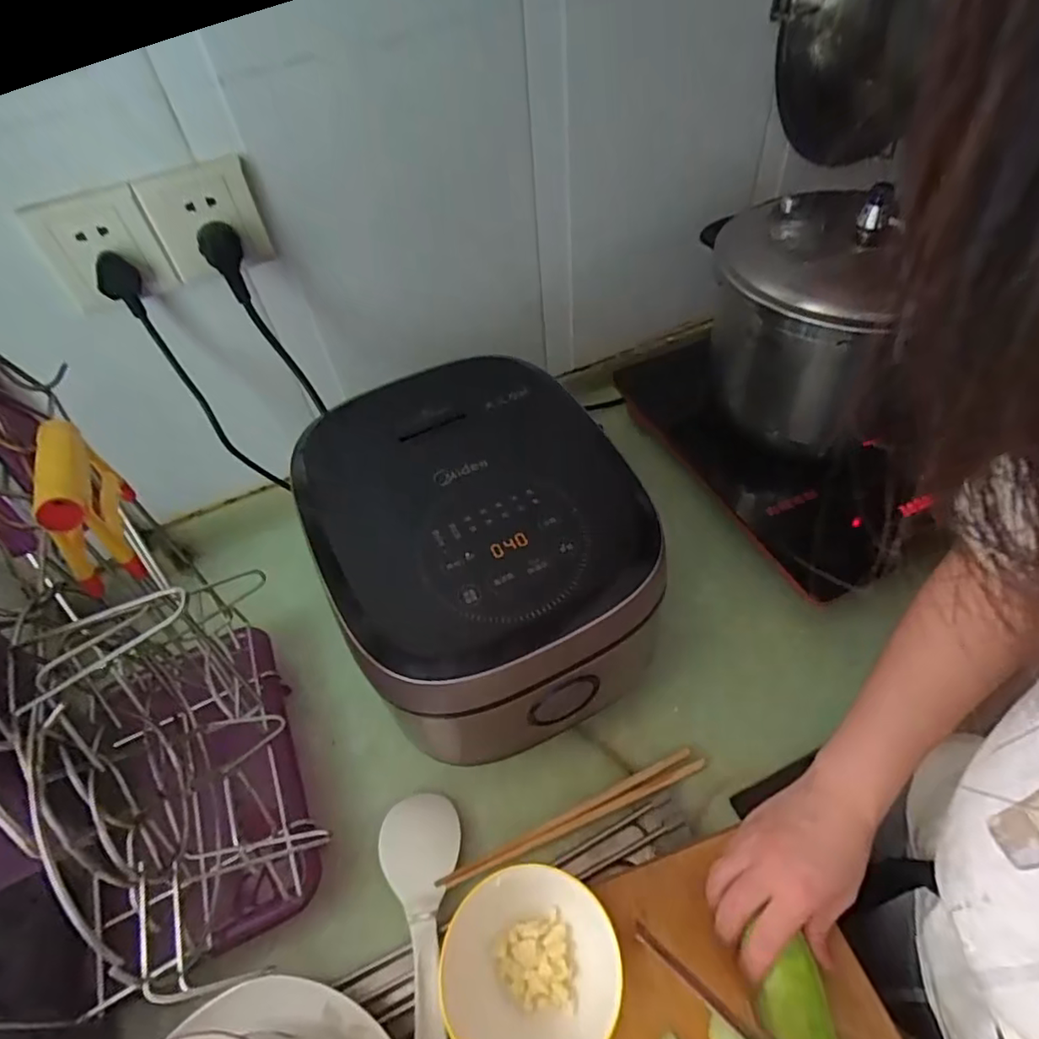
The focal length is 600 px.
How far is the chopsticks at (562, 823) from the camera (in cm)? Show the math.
Opposite edges: (438, 886), (701, 756)
Real span: about 24.6 cm
Span in the image = sqrt((701 - 438)^2 + (886 - 756)^2) = 293 px
Distance from the camera = focal length * real span / span in the image = 600 * 24.6 / 293 = 50.4 cm
